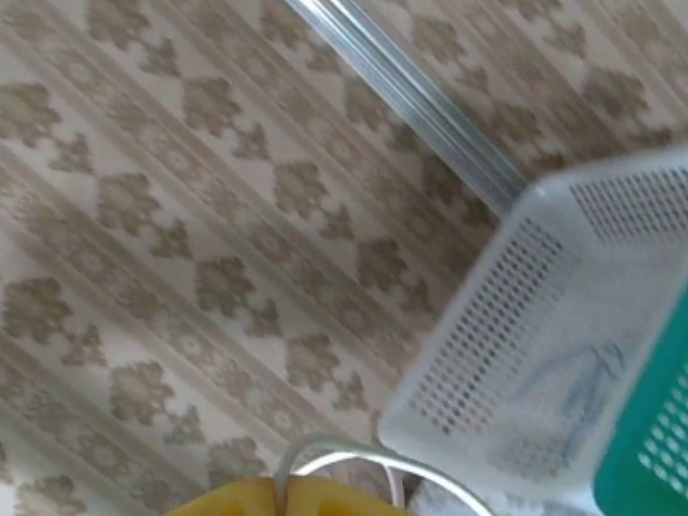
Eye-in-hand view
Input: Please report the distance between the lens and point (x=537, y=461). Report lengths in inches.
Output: ~27.9 inches.
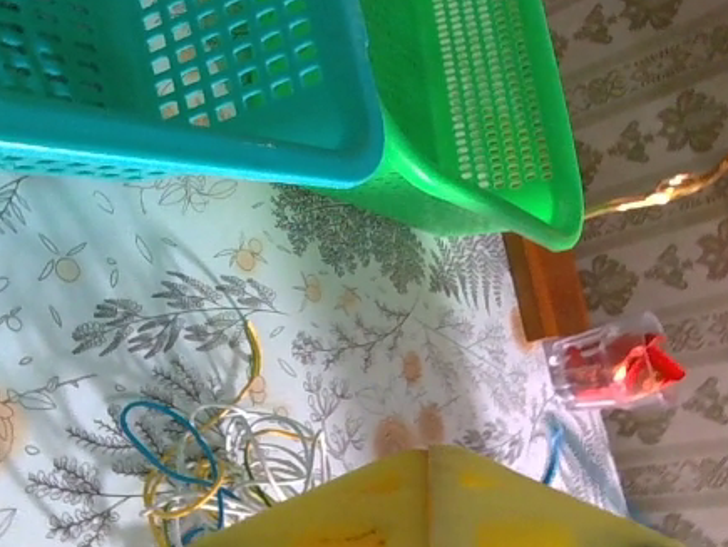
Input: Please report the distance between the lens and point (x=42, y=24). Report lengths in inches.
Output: ~10.5 inches.
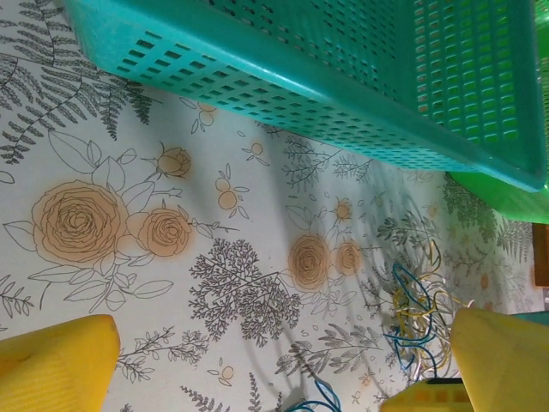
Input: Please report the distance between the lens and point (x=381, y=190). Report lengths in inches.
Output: ~11.9 inches.
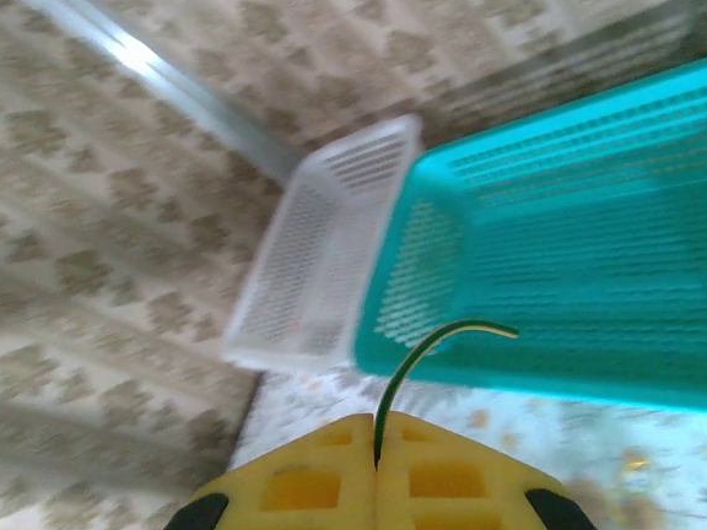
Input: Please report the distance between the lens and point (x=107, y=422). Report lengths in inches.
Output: ~26.7 inches.
